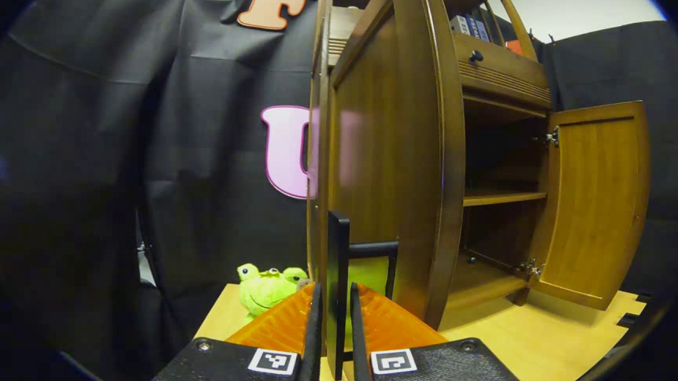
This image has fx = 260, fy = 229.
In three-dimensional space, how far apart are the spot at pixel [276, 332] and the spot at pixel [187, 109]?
0.570 m
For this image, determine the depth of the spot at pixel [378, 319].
0.097 m
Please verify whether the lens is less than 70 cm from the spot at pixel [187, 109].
yes
